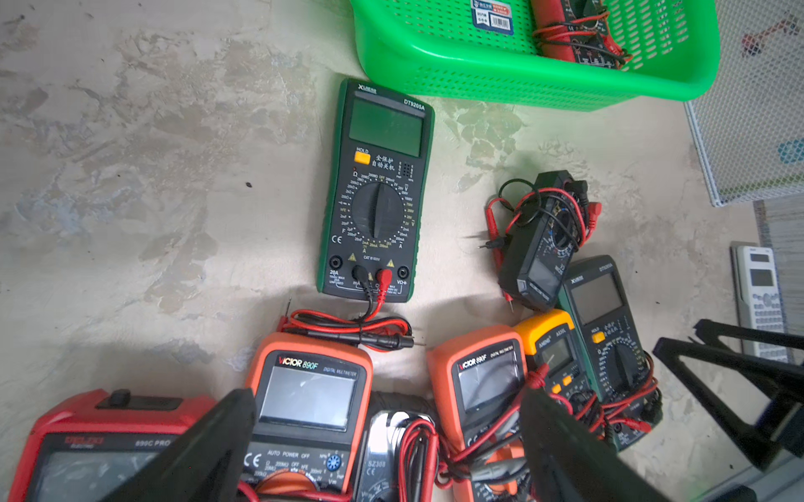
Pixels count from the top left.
The basket near [425, 53] sits on which side of the fingers, left or right? Tell me briefly.
Right, that's it.
The red meter near [101, 434] sits on which side of the fingers, left or right? Tell me briefly.
Left, that's it.
Looking at the image, how far left or right of the fingertips is the green multimeter near [383, 126]? I need it in centimetres. Tell me briefly.
Approximately 0.7cm to the left.
How far forward along the approach axis does the green multimeter near [383, 126] sit relative to the gripper's fingertips? I need it in centimetres. Tell me briefly.
Estimated 18.8cm.
Would the gripper still be short of the basket near [425, 53] after advancing 9cm in the direction it points?
Yes.
